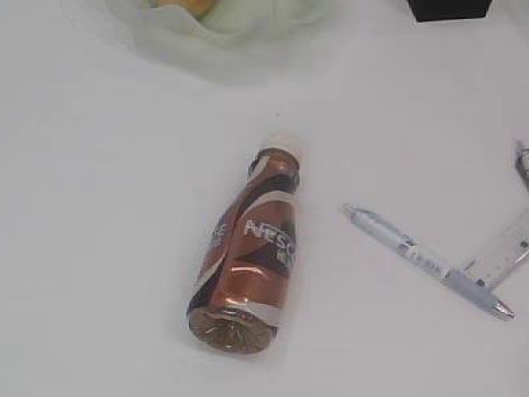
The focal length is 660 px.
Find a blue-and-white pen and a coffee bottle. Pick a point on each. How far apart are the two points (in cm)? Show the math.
Blue-and-white pen: pixel (371, 223), depth ≈ 49.7 cm
Coffee bottle: pixel (243, 281), depth ≈ 40.3 cm
Offset across the image ≈ 9.8 cm
Depth offset = 49.7 − 40.3 = 9.4 cm
Total distance = √(offset across the image² + depth offset²) = √(9.8² + 9.4²) = 13.6 cm
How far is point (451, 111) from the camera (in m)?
0.57
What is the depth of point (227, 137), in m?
0.53
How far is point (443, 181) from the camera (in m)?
0.54
